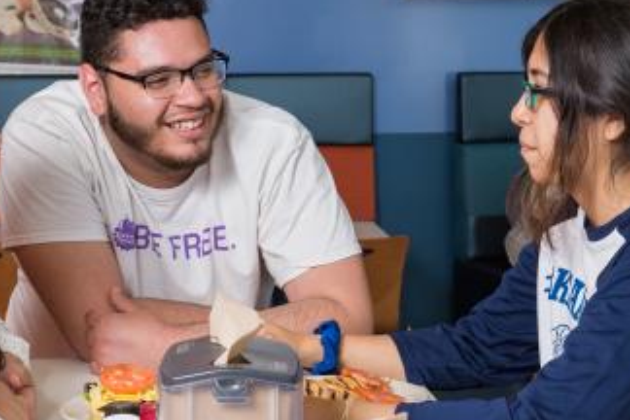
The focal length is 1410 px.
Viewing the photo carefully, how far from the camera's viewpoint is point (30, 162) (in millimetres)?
2777

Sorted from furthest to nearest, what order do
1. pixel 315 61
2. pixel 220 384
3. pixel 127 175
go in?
1. pixel 315 61
2. pixel 127 175
3. pixel 220 384

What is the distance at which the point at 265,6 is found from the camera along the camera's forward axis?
662cm

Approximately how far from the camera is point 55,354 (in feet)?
9.66

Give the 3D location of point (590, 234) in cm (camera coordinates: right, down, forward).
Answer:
(39, 3, 200)

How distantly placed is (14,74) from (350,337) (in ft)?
14.4

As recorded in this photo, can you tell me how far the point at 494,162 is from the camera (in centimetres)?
666

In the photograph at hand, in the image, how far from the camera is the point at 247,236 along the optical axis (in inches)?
112

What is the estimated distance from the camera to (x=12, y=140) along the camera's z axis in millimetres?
2850

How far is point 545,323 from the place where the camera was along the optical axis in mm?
2171

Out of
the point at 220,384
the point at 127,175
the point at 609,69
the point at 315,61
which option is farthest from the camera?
the point at 315,61

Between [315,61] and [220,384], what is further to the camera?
[315,61]

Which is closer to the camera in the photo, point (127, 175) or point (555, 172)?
point (555, 172)

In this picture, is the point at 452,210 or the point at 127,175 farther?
the point at 452,210

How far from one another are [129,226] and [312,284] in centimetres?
38

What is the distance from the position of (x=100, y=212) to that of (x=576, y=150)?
1145mm

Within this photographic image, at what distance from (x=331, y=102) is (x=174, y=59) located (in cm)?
390

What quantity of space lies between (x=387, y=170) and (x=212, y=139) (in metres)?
4.07

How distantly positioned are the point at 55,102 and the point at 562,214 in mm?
1157

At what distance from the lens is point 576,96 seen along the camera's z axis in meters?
1.90

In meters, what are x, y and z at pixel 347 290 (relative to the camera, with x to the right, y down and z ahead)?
(0.06, 0.16, 2.83)

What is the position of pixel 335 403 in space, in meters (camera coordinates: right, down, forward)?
(0.02, 0.24, 1.72)

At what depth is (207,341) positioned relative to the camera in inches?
68.0
